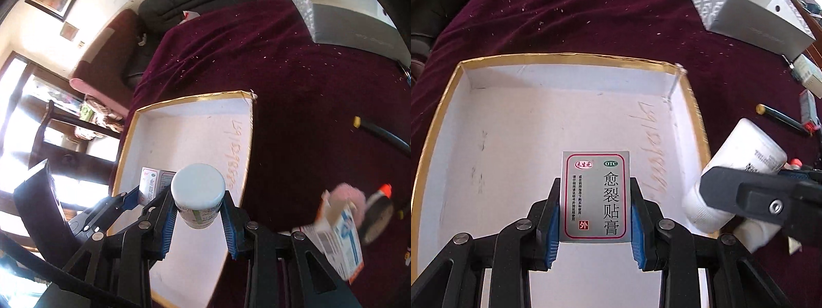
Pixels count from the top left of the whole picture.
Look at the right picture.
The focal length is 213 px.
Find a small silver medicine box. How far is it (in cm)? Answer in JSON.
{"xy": [595, 196], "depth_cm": 9.3}
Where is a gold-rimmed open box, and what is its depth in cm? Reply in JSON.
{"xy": [509, 59], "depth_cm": 18.2}
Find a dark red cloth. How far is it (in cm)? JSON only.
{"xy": [575, 12], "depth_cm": 27.8}
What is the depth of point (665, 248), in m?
0.067
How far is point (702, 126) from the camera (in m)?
0.162
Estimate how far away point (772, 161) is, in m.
0.062
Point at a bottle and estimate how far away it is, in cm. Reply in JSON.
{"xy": [743, 144], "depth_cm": 7.0}
